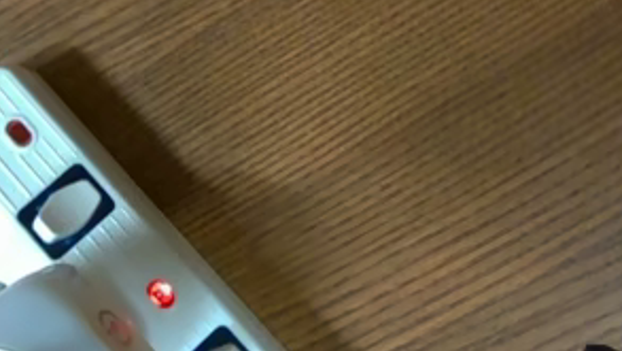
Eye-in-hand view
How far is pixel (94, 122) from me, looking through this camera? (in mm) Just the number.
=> 187
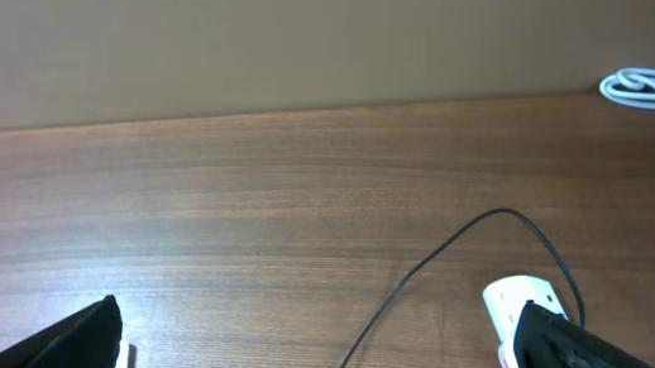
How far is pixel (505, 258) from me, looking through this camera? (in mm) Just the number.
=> 458
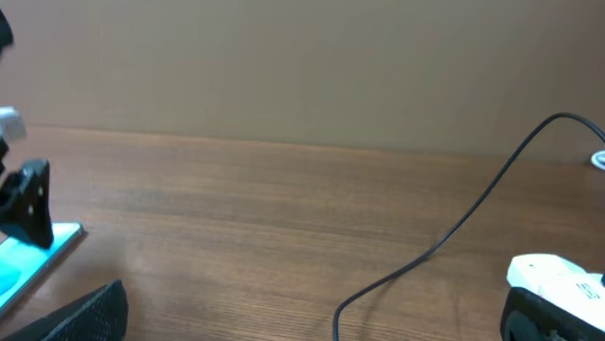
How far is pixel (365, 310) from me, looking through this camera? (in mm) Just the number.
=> 327
